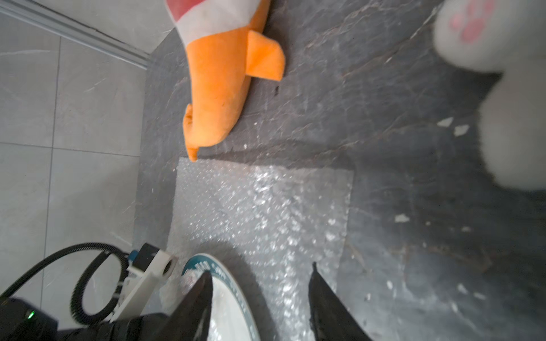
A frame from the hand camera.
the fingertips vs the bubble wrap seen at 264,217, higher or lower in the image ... lower
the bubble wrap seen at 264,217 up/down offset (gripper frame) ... down 4cm
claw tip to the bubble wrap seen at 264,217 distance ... 10cm
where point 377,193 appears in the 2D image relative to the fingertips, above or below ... above
